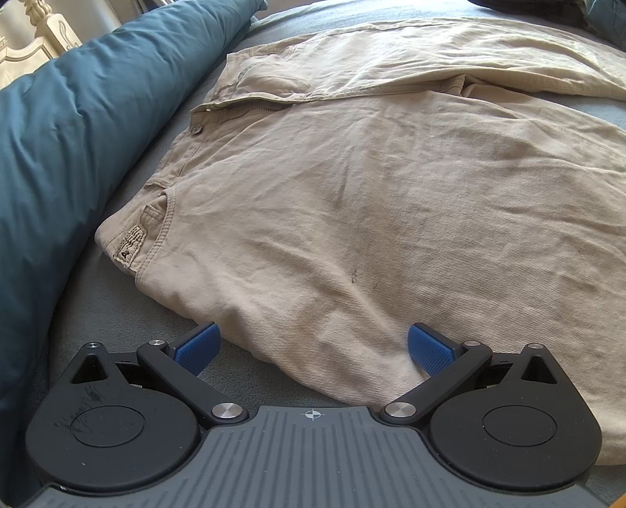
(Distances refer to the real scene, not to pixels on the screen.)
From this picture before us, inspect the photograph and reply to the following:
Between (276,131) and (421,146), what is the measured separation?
12.4 cm

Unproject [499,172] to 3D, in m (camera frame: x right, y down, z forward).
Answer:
(0.119, -0.055, 0.158)

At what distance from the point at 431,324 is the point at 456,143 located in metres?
0.13

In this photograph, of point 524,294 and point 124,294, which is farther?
point 124,294

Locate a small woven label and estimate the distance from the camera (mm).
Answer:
[130,244], 220 mm

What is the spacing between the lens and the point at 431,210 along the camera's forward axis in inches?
6.52

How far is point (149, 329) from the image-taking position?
186 millimetres

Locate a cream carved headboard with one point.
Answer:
(57, 31)

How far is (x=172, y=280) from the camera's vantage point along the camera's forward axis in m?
0.19

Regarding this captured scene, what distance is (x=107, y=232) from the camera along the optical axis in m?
0.23

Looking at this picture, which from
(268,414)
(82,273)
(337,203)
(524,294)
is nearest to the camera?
(268,414)

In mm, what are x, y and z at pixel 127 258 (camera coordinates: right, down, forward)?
(-159, 2, 211)

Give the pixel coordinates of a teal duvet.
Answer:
(58, 136)

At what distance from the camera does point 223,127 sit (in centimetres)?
28.0

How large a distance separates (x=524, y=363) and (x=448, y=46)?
0.35m

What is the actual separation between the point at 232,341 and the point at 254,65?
33.2cm

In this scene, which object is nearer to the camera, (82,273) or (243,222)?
(243,222)

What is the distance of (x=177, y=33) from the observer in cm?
34.5

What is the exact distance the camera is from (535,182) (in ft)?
0.47

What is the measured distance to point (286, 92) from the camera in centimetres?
27.4
